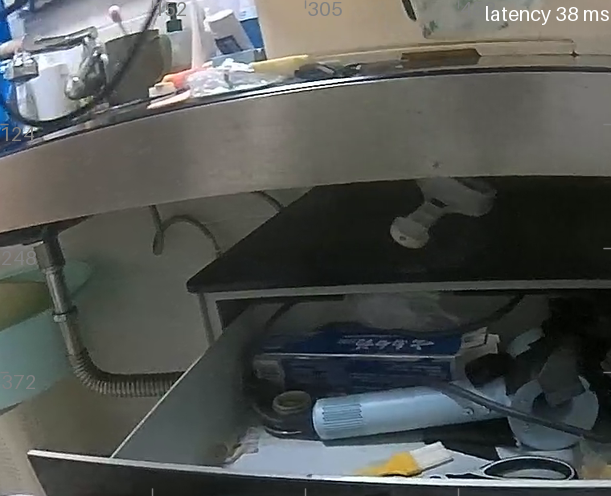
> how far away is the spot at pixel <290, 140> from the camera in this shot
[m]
0.417
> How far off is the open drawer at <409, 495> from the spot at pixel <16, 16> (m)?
1.141
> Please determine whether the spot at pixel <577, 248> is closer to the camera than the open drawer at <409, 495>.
no
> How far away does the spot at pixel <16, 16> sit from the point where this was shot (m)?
1.019
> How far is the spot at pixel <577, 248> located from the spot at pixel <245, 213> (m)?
0.607
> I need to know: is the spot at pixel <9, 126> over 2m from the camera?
no
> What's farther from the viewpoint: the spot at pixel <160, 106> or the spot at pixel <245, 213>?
spot at pixel <245, 213>
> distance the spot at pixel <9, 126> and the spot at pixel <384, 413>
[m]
0.867
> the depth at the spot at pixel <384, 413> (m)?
0.496
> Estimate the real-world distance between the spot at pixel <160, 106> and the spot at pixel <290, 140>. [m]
0.113
